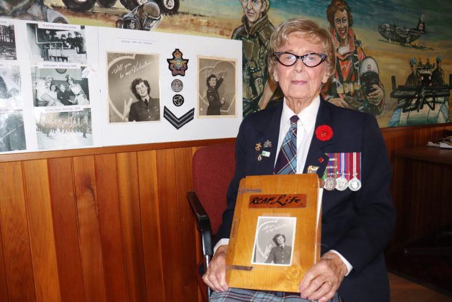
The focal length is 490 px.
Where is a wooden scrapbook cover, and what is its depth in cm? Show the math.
Position in the image: (273, 228)
Endpoints: (257, 288), (292, 175)
Span in pixels = √((292 - 257)² + (288 - 175)²) = 118 px
Real span ≈ 27.5 cm
Depth = focal length · real span / span in pixels = 490 · 27.5 / 118 = 114.2 cm
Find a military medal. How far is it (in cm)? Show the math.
Position in the image: (354, 179)
Endpoints: (354, 152), (354, 190)
Span in pixels = 190 - 152 = 38 px
Real span ≈ 9.6 cm
Depth = focal length · real span / span in pixels = 490 · 9.6 / 38 = 123.8 cm
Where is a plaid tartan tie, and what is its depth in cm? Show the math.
Position in the image: (288, 151)
Endpoints: (283, 173), (295, 115)
Span in pixels = √((295 - 283)² + (173 - 115)²) = 59 px
Real span ≈ 16.0 cm
Depth = focal length · real span / span in pixels = 490 · 16.0 / 59 = 132.9 cm
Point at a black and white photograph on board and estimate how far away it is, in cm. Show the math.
Position in the image: (133, 87)
Endpoints: (130, 53), (136, 121)
Span in pixels = √((136 - 130)² + (121 - 53)²) = 68 px
Real span ≈ 23.5 cm
Depth = focal length · real span / span in pixels = 490 · 23.5 / 68 = 169.3 cm
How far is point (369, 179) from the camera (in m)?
1.26
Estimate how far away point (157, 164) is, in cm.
178.1
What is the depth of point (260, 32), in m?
1.95
